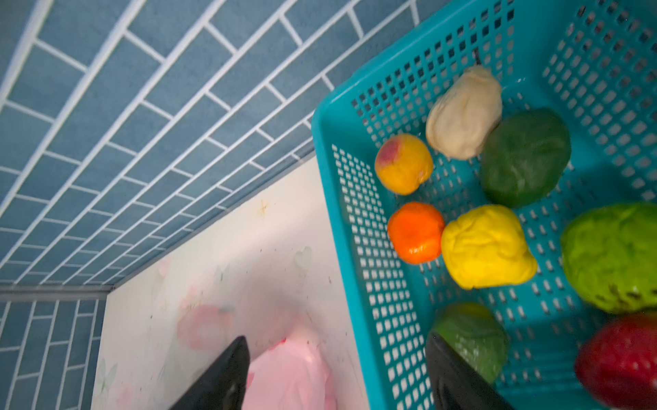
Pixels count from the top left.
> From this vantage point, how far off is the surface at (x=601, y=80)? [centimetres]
Its depth is about 19.1 cm.
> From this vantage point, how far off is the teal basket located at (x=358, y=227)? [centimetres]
Its depth is about 23.6 cm.
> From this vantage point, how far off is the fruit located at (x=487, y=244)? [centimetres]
Its depth is about 18.8 cm.
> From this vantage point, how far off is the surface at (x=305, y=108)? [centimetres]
Its depth is about 34.8 cm.
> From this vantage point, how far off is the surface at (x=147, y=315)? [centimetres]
Its depth is about 55.5 cm.
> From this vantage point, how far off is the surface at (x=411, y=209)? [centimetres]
Its depth is about 24.5 cm.
